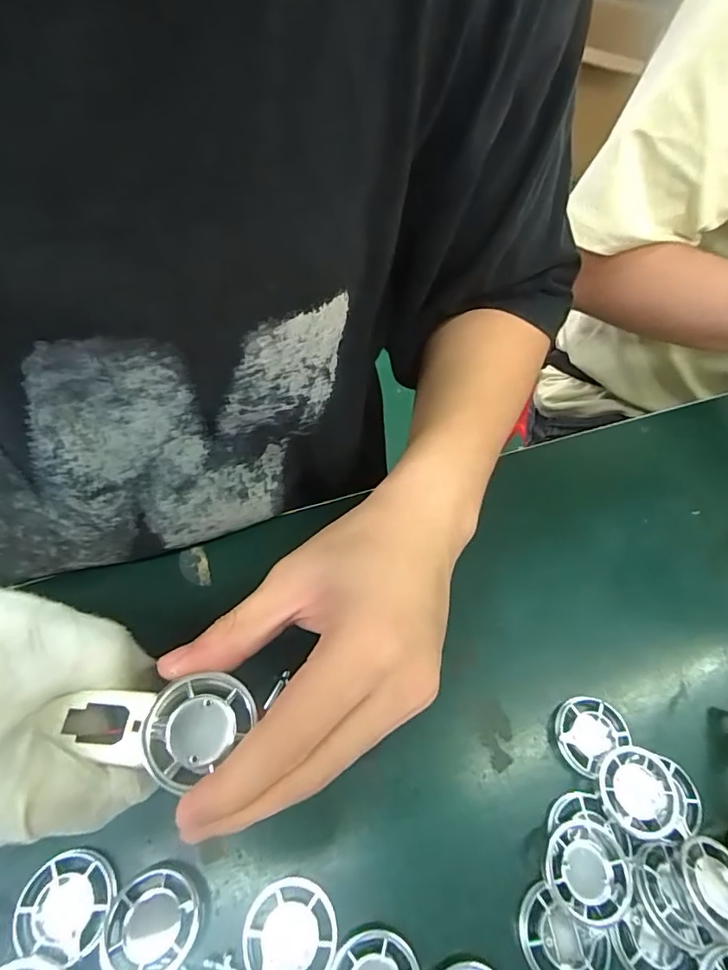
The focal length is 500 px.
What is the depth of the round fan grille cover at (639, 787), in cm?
25.0
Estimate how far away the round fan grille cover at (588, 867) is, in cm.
23.1
